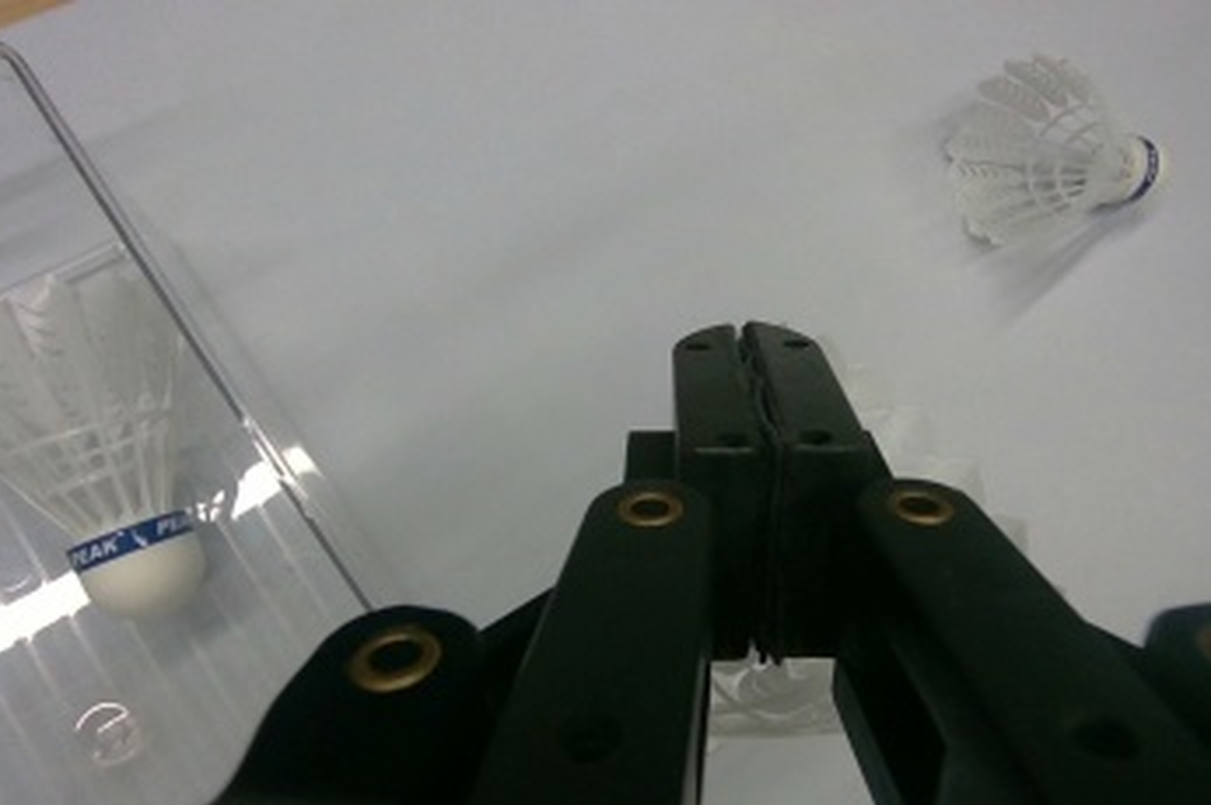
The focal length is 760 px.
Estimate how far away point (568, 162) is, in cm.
26.8
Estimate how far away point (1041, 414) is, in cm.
27.0
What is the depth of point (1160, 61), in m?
0.340
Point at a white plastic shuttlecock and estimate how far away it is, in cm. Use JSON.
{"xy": [1048, 166], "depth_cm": 29.2}
